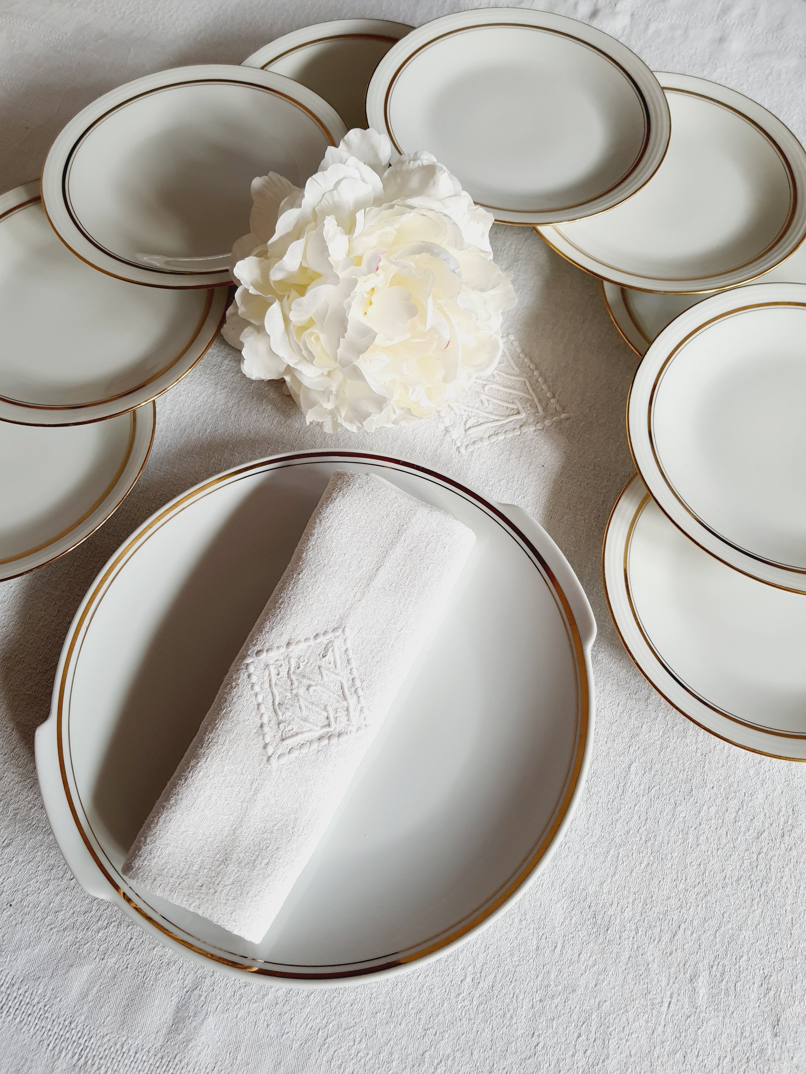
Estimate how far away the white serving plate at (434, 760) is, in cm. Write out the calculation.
Opposite edges: (34, 732), (589, 729)
Actual span ≈ 28.4 cm
Apparent span = sqrt((589 - 34)^2 + (732 - 729)^2) = 555 px
Focal length ≈ 810 px
Distance from the camera = focal length * actual span / apparent span = 810 * 28.4 / 555 = 41.4 cm
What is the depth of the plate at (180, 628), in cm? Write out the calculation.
Opposite edges: (34, 738), (590, 738)
Actual span ≈ 28.5 cm
Apparent span = 590 - 34 = 556 px
Distance from the camera = focal length * actual span / apparent span = 810 * 28.5 / 556 = 41.5 cm
